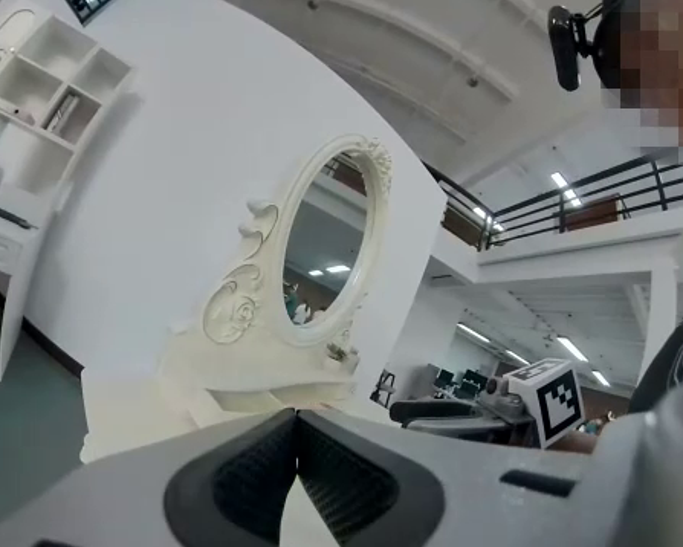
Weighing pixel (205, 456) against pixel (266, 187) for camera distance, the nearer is pixel (205, 456).
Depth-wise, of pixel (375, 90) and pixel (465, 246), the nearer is pixel (465, 246).
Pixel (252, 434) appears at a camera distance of 0.07 metres.
